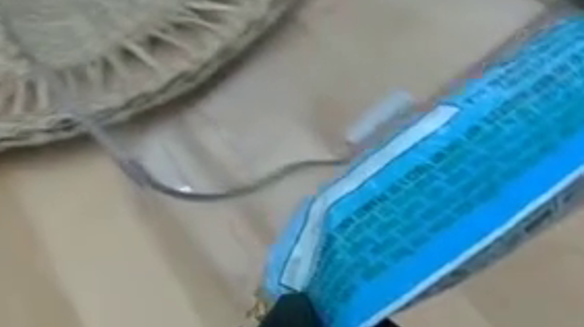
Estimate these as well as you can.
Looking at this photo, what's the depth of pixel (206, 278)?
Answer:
roughly 301 millimetres
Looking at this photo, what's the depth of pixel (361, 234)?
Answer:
roughly 104 millimetres
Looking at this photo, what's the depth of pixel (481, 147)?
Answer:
roughly 109 millimetres
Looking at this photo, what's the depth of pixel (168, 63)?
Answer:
roughly 389 millimetres
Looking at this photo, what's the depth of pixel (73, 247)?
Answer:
roughly 326 millimetres
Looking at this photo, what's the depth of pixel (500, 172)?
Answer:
roughly 104 millimetres
